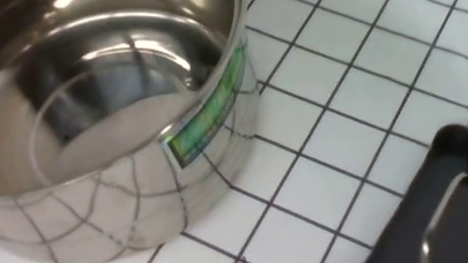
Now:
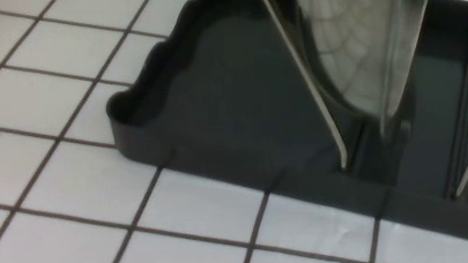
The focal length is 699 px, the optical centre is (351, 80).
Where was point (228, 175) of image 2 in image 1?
out of view
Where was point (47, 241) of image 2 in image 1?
out of view
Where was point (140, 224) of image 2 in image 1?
out of view
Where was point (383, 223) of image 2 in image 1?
out of view
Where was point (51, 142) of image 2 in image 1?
out of view
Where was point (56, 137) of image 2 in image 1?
out of view
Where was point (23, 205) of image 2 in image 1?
out of view
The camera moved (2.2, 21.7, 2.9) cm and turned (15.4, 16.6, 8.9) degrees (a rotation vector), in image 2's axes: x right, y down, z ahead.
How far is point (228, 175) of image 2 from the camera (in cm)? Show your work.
Match in image 1: out of view, so can't triangulate
Depth: about 30.5 cm
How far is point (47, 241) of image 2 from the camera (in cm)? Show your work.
Match in image 1: out of view, so can't triangulate
Depth: about 28.2 cm
